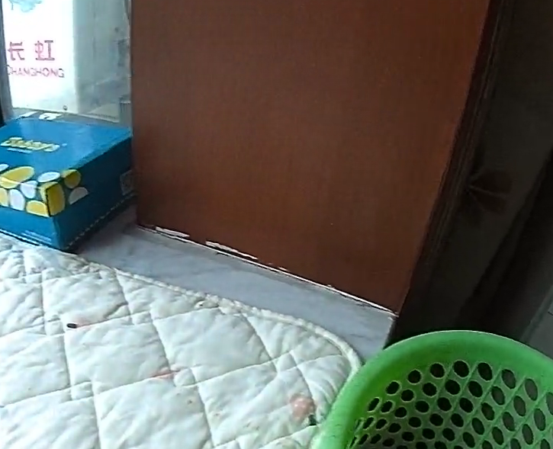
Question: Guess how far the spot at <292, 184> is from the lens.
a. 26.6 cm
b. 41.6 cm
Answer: b.

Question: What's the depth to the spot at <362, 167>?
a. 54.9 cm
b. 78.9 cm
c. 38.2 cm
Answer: c.

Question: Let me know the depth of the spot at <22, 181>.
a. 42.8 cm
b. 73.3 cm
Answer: a.

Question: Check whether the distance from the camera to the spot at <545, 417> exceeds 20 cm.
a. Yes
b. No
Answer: a.

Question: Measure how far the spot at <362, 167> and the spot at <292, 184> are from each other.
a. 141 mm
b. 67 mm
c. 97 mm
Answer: b.

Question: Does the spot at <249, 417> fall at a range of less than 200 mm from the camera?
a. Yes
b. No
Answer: b.

